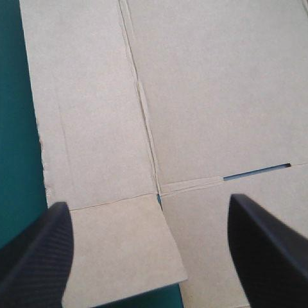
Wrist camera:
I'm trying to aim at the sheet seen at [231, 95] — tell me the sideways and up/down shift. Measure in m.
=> right by 0.085m, up by 0.000m
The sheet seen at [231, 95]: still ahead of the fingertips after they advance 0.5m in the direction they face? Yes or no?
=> no
